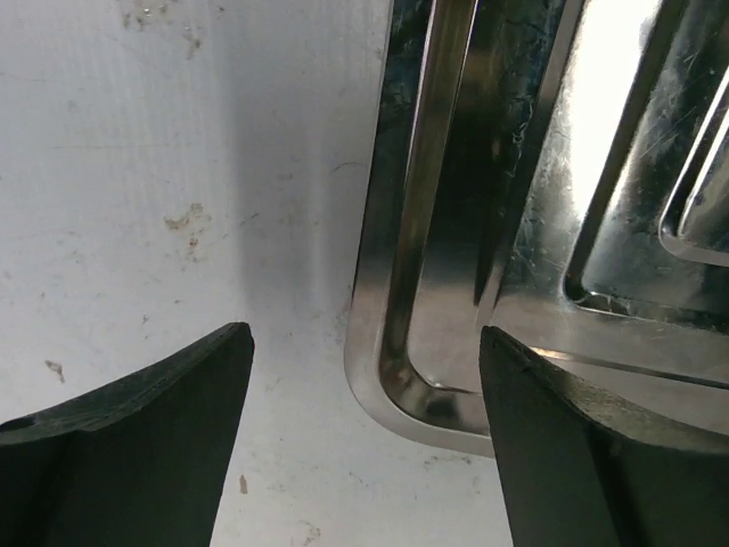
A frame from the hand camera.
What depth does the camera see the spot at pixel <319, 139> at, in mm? about 143 millimeters
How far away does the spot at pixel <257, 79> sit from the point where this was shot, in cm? about 13.8 centimeters
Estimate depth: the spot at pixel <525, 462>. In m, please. about 0.102 meters
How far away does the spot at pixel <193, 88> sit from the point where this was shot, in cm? about 14.2 centimeters
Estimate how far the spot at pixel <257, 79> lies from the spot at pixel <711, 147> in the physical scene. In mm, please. about 123 millimeters
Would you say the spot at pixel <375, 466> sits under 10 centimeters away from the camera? no
